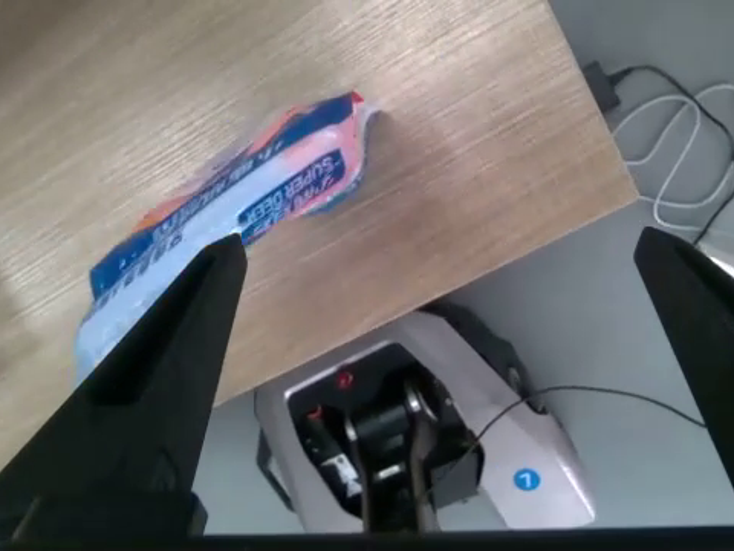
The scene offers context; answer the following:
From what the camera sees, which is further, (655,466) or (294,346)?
(655,466)

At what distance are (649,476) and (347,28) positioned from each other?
1.209 meters

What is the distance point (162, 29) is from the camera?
33.3cm

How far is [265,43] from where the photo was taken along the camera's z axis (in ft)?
1.047

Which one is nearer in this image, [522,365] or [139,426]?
[139,426]

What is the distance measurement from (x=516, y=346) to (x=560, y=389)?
0.143 m

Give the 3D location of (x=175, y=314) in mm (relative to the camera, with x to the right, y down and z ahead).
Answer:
(-36, 7, 97)

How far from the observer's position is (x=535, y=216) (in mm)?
308

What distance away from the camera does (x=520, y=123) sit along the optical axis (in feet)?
0.973

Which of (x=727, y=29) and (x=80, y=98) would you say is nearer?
(x=80, y=98)

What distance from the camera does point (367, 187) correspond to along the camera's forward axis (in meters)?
0.326

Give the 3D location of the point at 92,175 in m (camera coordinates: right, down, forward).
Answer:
(-0.196, -0.072, 0.371)

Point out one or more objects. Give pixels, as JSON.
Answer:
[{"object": "pouch", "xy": [224, 193]}]

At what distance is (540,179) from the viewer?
0.990 ft

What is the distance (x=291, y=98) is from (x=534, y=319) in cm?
90.4

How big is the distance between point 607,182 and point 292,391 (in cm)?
79.9

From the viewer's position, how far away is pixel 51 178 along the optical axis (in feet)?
1.245

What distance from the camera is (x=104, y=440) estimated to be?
75 mm
